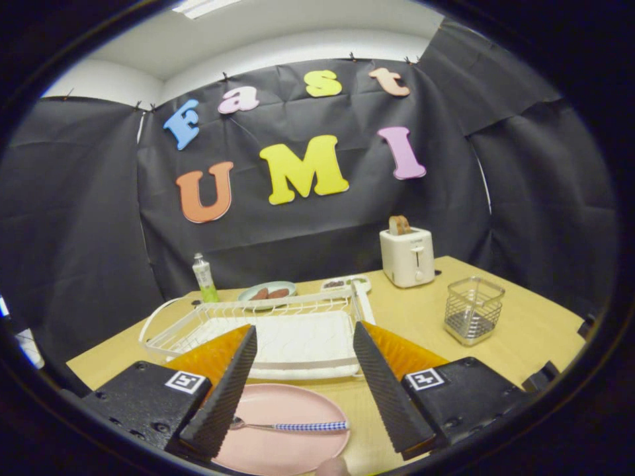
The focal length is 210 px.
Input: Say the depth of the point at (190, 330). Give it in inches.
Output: 17.3 in.
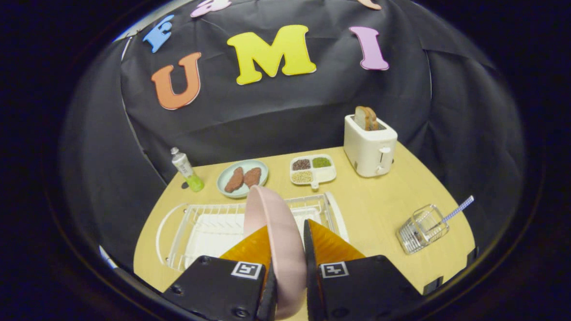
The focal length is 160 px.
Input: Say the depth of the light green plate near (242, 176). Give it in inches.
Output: 23.1 in.
